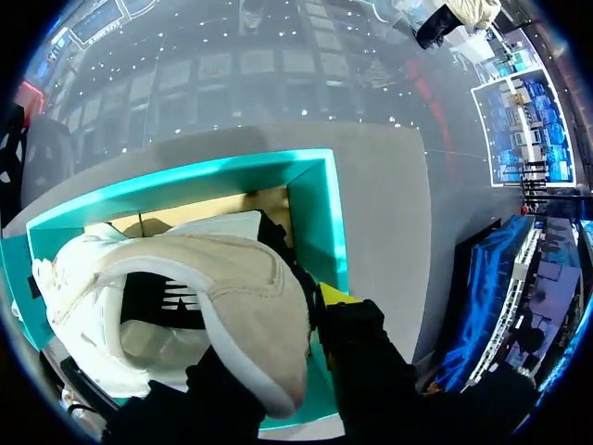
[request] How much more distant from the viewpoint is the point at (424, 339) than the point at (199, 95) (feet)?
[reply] 3.6
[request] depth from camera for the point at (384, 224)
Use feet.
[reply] 1.0
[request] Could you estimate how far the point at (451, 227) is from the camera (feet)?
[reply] 4.1
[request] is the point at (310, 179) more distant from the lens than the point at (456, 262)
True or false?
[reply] false
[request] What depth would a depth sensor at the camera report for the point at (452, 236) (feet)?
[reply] 4.1
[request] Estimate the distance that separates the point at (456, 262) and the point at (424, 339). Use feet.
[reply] 2.7
